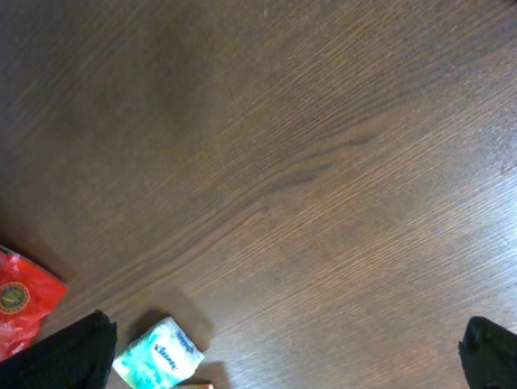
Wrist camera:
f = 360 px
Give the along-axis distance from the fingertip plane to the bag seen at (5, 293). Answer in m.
0.200 meters
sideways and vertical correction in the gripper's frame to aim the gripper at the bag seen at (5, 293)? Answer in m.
0.269 meters to the left; 0.150 meters down
